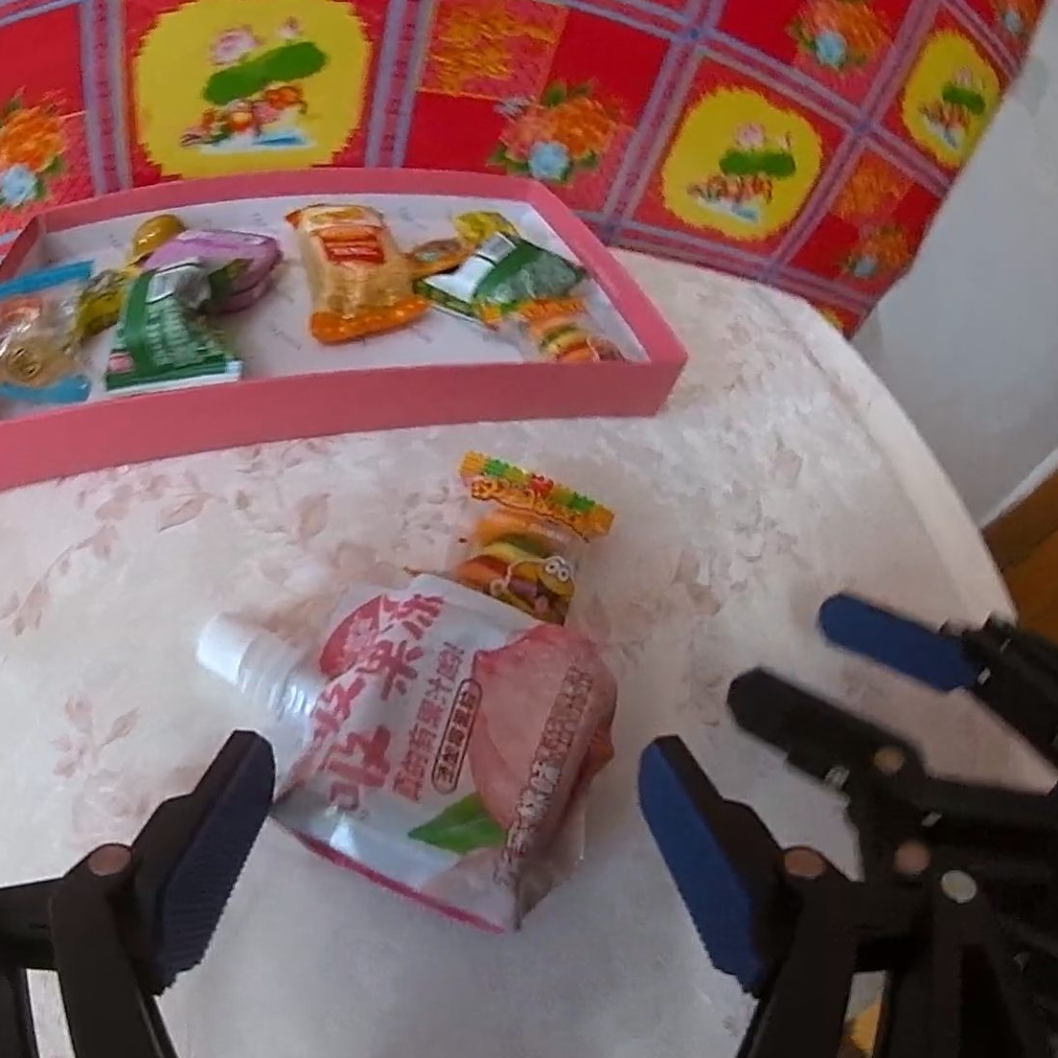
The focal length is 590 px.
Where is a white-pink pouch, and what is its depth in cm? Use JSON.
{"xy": [453, 754], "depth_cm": 11.8}
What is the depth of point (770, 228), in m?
0.308
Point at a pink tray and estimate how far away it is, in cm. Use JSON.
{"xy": [106, 430], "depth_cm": 15.4}
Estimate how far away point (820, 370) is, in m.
0.286
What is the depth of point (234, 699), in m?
0.142
